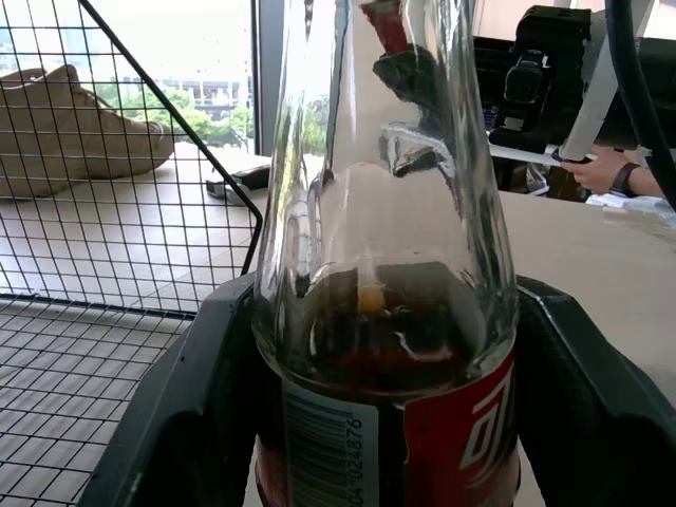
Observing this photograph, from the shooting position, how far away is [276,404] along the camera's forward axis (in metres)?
0.066

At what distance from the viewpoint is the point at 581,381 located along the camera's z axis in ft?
0.193

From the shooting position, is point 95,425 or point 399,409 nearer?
point 399,409

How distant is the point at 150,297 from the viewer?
0.267 meters

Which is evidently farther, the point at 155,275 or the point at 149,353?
the point at 155,275

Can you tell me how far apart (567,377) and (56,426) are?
19.4cm

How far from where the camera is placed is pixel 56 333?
22.9 cm

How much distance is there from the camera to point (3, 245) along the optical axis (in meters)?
0.324

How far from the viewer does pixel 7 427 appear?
6.64 inches

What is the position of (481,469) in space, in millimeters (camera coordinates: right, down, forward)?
(22, 33, 64)

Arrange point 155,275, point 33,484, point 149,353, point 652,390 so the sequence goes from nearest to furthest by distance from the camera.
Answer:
point 652,390
point 33,484
point 149,353
point 155,275

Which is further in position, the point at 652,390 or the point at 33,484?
the point at 33,484

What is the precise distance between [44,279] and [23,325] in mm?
58

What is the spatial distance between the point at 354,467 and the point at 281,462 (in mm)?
15

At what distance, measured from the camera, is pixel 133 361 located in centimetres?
21.0

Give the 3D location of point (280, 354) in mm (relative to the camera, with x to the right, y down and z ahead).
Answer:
(-9, 15, 64)

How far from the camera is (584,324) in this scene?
65 mm

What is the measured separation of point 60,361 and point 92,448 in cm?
6.8

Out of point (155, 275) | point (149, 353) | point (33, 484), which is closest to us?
point (33, 484)

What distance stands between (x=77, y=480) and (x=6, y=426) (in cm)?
4.9

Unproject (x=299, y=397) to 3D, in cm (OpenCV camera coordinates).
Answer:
(-0.6, 2.1, 6.2)

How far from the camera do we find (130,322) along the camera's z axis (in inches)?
9.50

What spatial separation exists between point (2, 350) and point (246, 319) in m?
0.219
